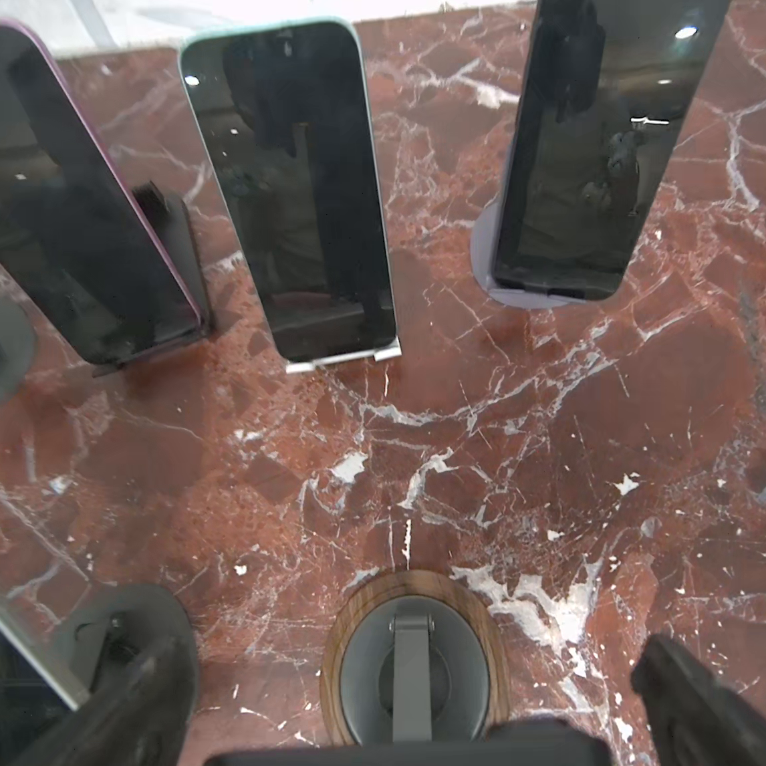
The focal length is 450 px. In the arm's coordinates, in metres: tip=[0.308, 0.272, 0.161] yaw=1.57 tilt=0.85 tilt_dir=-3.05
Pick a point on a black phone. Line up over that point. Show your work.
Black phone: at (276, 89)
Spot straight below the gripper: (433, 618)
Offset right in the picture: about -0.052 m
Offset up in the picture: about 0.188 m
Picture right, in the arm's axes = (cos(yaw), sin(yaw)) = (cos(1.57), sin(1.57)) = (0.001, 1.000)
Picture up, in the arm's axes = (-sin(yaw), cos(yaw)) = (-1.000, 0.001)
Move = offset right * picture right + offset up * picture up = -0.052 * (0.001, 1.000) + 0.188 * (-1.000, 0.001) = (-0.188, -0.052) m
Target = tip + move = (0.308, 0.272) + (-0.188, -0.052) = (0.120, 0.220) m
Distance to move = sqrt((-0.188)^2 + (-0.052)^2) = 0.195 m
Lined up to begin with (within 0.02 m)? 0.195 >= 0.02, so no
